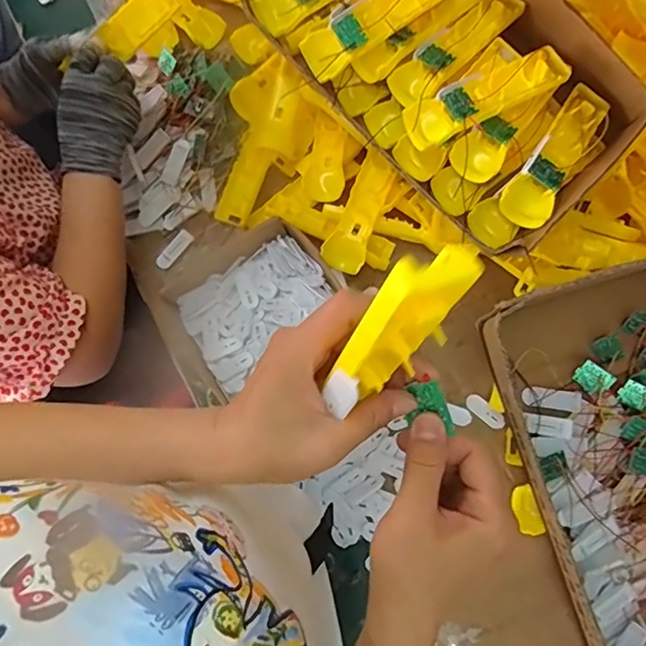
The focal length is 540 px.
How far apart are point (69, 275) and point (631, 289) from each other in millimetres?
587

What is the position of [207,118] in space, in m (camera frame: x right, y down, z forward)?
(-0.147, -0.259, 0.681)

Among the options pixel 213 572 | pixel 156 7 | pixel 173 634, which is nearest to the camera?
pixel 173 634

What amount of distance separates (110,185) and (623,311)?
0.565 m

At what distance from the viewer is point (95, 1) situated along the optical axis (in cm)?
77.6

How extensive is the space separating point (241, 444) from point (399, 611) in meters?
0.127

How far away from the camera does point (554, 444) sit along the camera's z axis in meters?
0.540

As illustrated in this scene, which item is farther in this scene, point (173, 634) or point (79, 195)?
point (79, 195)

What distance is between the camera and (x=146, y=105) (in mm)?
688

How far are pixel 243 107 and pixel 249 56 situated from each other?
0.105m

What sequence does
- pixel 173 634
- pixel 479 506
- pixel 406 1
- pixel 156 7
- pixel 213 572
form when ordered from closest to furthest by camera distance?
pixel 173 634, pixel 213 572, pixel 479 506, pixel 406 1, pixel 156 7

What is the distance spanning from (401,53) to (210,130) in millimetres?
263

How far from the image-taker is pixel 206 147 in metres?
0.682

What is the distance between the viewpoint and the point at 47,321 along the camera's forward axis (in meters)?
0.521

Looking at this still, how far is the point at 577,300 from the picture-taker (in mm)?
578

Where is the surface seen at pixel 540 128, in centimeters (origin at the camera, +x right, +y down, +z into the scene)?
(22.8, -20.4, 56.2)

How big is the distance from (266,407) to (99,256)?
36.6 centimetres

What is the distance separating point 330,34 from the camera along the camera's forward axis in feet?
1.826

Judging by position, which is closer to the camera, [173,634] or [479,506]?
[173,634]

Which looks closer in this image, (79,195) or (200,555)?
(200,555)

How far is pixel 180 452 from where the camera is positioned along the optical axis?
30.7 centimetres

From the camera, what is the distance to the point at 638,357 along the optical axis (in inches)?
22.02

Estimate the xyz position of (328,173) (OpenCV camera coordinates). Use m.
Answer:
(0.007, -0.182, 0.650)
